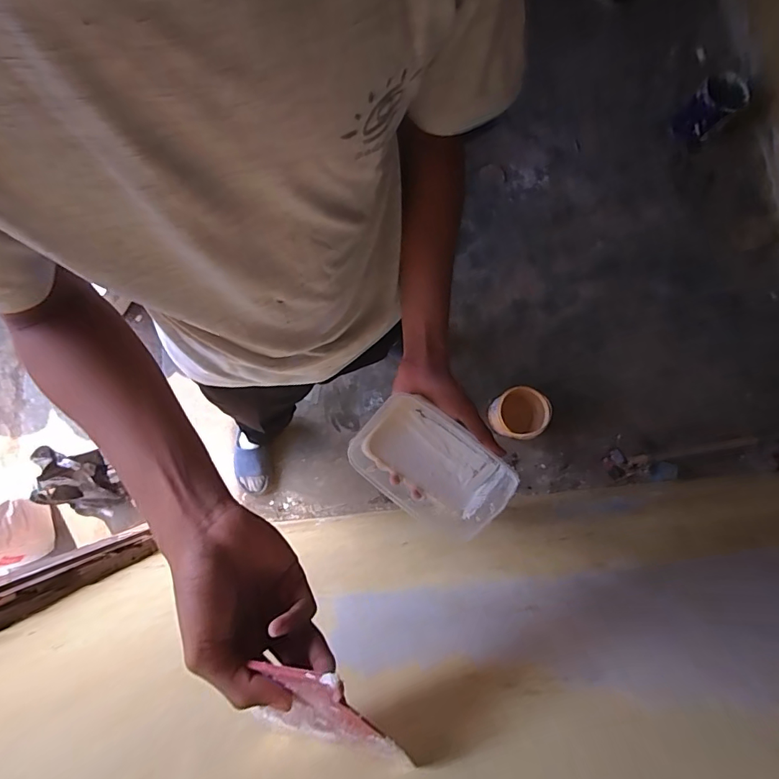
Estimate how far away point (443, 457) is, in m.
0.48
